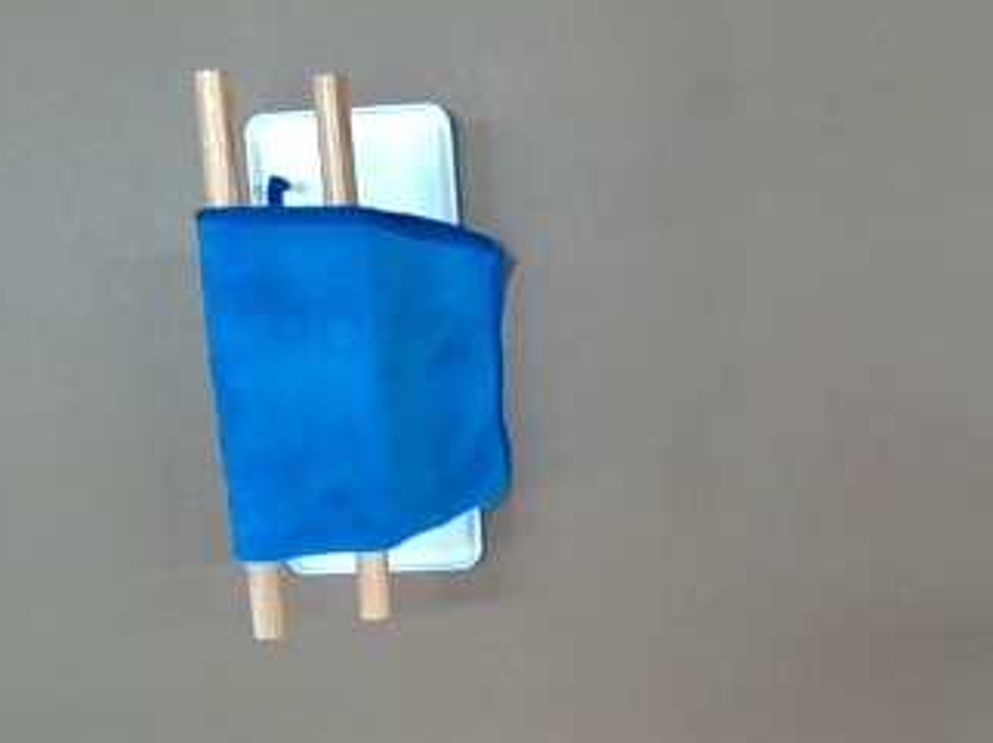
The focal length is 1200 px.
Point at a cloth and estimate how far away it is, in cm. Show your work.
Pixel: (356, 319)
Edges: (350, 208), (356, 550)
Size in pixels = √((356 − 350)² + (550 − 208)²) = 342 px
Physical size ≈ 14.9 cm
Depth = focal length × physical size / size in pixels = 1200 × 14.9 / 342 = 52.3 cm
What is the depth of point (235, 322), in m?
0.503
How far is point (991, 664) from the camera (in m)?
0.644
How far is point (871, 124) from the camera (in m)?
0.601
